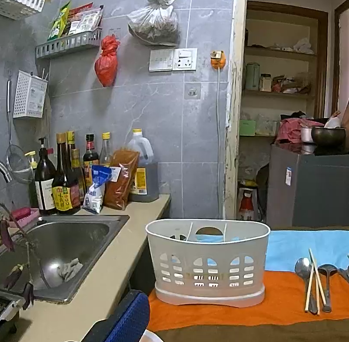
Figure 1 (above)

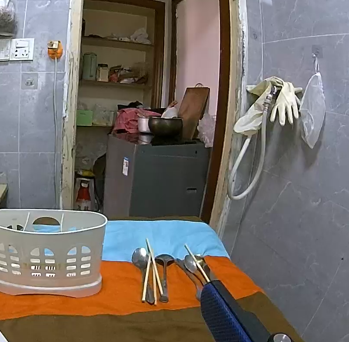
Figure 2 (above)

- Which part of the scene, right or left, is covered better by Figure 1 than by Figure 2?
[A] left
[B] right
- A
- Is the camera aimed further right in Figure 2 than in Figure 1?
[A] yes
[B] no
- A
